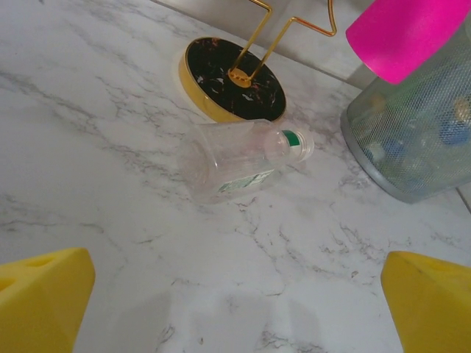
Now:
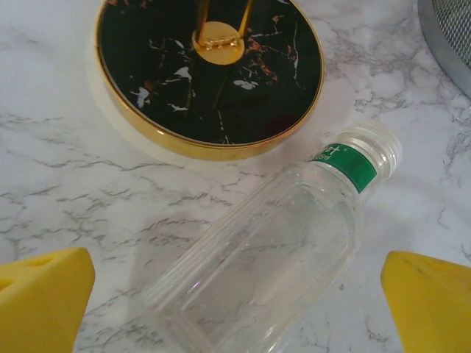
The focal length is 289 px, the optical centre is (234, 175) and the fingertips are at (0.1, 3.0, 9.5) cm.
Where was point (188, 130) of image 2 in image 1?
[216, 100]
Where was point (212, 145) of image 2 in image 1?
[226, 111]
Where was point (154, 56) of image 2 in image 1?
[209, 68]
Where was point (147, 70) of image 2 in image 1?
[204, 71]
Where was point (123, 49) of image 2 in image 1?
[196, 60]
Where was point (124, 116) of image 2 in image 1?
[184, 87]
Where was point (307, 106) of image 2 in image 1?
[273, 119]
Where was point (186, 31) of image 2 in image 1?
[226, 67]
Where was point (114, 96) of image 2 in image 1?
[185, 75]
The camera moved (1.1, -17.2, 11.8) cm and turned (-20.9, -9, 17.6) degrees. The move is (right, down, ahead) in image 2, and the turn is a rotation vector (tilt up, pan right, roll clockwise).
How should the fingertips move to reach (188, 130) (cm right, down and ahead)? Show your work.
In image 1: (216, 100)
Lens distortion: small
Without the rotation = (216, 100) rotated by (20.9, 9, -17.6) degrees = (218, -24)
Disparity in y = -24 - 130 = -154 px
Pixels from centre = -24 - 175 = -199 px
Depth = (focal length × move down - pixels from centre × move ahead) / disparity = (289 × (-17.2) - (-199) × 11.8) / (-154) = (-4970.8 - (-2348.2)) / (-154) = -2622.6 / (-154) = 17.0 cm
Right of the camera = (x - centre x) × depth / focal length = (188 - 234) × 17.0 / 289 = -2.7 cm
Down from the camera = (y - centre y) × depth / focal length = (130 - 175) × 17.0 / 289 = -2.6 cm
Offset = (right, down, depth) - fingertips = (-2.7, -2.6, 17.0) - (0.1, 3.0, 9.5) = (-2.8, -5.6, 7.5) cm
Would closing now pinch that exact spot? no
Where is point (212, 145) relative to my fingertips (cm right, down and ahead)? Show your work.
In image 1: (226, 111)
Lens distortion: small
Without the rotation = (226, 111) rotated by (20.9, 9, -17.6) degrees = (233, -15)
Disparity in y = -15 - 145 = -160 px
Pixels from centre = -15 - 175 = -190 px
Depth = (focal length × move down - pixels from centre × move ahead) / disparity = (289 × (-17.2) - (-190) × 11.8) / (-160) = (-4970.8 - (-2242)) / (-160) = -2728.8 / (-160) = 17.1 cm
Right of the camera = (x - centre x) × depth / focal length = (212 - 234) × 17.1 / 289 = -1.3 cm
Down from the camera = (y - centre y) × depth / focal length = (145 - 175) × 17.1 / 289 = -1.8 cm
Offset = (right, down, depth) - fingertips = (-1.3, -1.8, 17.1) - (0.1, 3.0, 9.5) = (-1.4, -4.8, 7.6) cm
Would closing now pinch that exact spot? no
